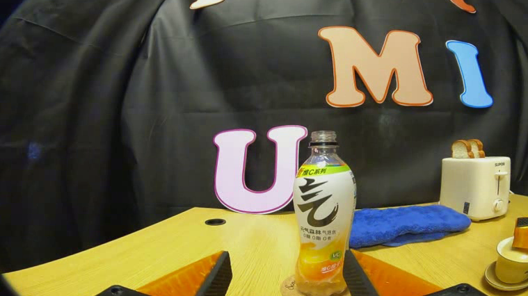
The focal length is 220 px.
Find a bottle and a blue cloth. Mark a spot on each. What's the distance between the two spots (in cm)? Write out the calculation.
Bottle: at (325, 188), depth ≈ 19.2 cm
Blue cloth: at (396, 226), depth ≈ 36.3 cm
Difference in the image plane ≈ 20.1 cm
Depth difference = 36.3 - 19.2 = 17.1 cm
Distance = √(difference in the image plane² + depth difference²) = √(20.1² + 17.1²) = 26.4 cm
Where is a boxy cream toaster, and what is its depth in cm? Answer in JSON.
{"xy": [473, 176], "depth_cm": 40.4}
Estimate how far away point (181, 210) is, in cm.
69.4
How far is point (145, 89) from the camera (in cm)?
64.0
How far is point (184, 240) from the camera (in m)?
0.404
